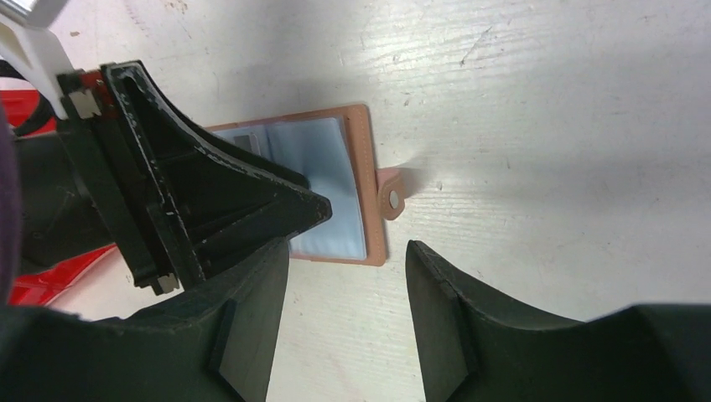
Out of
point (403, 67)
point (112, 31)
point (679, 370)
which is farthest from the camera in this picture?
point (112, 31)

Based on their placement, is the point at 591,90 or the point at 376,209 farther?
the point at 376,209

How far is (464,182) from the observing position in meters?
0.207

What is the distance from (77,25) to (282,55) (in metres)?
0.205

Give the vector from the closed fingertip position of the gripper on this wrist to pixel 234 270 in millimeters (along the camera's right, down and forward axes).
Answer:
(-31, 2, -46)

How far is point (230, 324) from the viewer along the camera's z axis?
7.7 centimetres

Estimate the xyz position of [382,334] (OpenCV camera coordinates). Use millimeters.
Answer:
(22, 98, 264)

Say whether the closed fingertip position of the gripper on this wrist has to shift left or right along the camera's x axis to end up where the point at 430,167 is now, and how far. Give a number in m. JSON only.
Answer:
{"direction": "right", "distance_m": 0.048}

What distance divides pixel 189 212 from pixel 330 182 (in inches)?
3.76

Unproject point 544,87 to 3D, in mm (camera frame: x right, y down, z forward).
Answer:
(94, -55, 176)

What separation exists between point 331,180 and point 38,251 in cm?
15.1

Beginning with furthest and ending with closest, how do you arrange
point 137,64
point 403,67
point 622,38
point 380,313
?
point 380,313 → point 403,67 → point 622,38 → point 137,64

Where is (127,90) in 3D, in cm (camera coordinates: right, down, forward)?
(-8.4, -4.1, 13.5)

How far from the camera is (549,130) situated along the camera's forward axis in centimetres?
18.1

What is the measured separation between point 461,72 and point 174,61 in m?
0.208

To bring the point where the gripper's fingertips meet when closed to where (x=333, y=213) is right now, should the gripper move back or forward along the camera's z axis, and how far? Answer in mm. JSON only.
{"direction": "forward", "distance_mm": 94}

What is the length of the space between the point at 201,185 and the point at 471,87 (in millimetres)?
144

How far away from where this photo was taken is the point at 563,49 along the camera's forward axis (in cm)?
16.9

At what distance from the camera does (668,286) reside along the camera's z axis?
0.588 feet

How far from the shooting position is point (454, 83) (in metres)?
0.193

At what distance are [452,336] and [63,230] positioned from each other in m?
0.161

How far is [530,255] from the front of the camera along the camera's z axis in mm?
204

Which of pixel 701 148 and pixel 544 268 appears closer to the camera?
pixel 701 148

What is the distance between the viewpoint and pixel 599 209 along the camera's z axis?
182mm

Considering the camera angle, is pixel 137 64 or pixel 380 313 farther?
pixel 380 313

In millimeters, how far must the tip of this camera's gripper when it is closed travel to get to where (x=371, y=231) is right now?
91

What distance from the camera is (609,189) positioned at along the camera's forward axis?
6.99 inches
